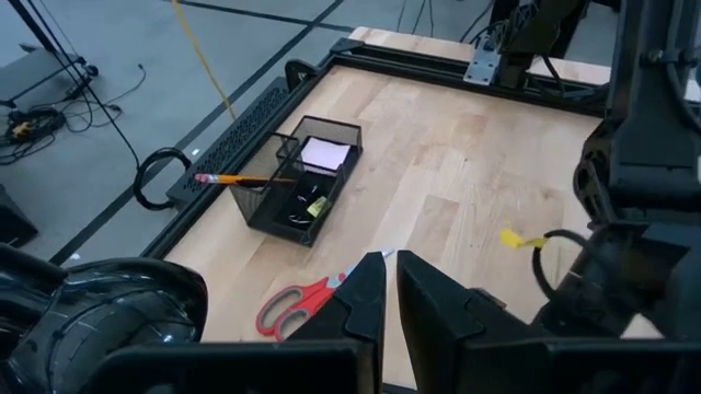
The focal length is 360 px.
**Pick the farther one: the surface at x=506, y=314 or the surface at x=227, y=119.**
surface at x=227, y=119

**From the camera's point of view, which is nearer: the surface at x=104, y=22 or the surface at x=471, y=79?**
surface at x=471, y=79

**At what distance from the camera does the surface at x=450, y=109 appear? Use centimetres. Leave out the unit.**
66.3

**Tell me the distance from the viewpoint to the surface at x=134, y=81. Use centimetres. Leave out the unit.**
241.0

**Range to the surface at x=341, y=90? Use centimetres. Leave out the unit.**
72.0

